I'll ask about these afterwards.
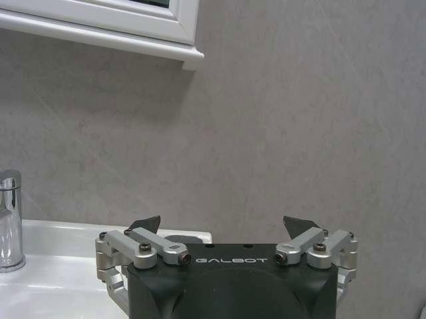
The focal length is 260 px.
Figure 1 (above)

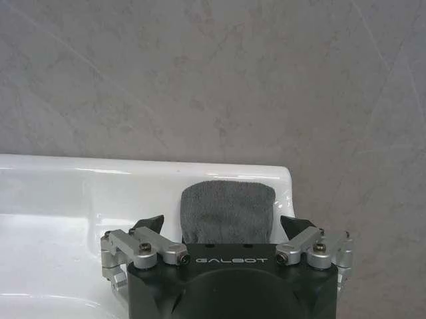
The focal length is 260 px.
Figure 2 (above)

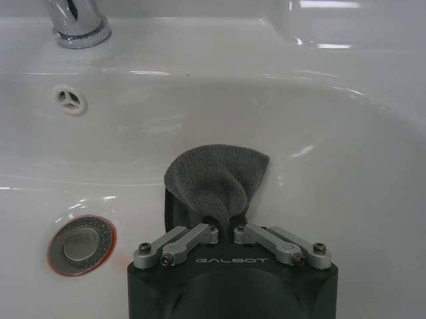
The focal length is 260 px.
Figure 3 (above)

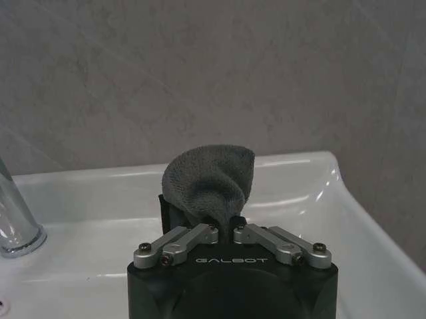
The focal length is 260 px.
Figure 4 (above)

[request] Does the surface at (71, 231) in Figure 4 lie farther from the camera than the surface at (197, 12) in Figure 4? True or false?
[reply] True
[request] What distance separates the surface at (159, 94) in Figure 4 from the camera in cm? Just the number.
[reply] 30.3
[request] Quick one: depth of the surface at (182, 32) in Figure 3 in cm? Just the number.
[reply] 24.8
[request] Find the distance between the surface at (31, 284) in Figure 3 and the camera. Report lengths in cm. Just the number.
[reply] 25.8
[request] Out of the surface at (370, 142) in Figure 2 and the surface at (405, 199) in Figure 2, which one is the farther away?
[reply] surface at (405, 199) in Figure 2
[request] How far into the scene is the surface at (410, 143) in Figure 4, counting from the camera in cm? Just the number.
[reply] 32.7
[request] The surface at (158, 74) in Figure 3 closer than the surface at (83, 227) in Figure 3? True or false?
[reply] True
